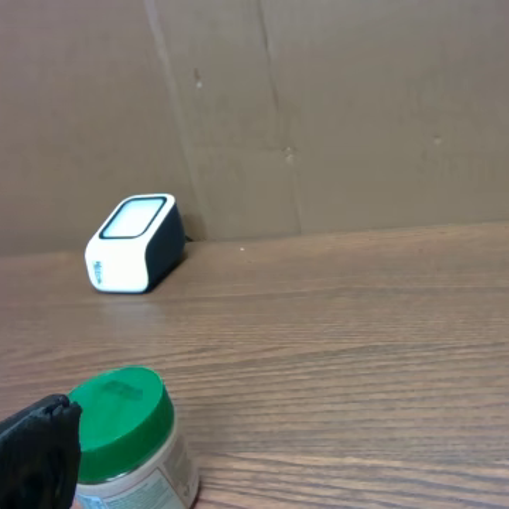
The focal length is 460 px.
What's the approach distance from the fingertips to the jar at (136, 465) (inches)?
4.0 in
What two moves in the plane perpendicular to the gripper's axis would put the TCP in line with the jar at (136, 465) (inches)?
3.9 in left, 5.3 in down
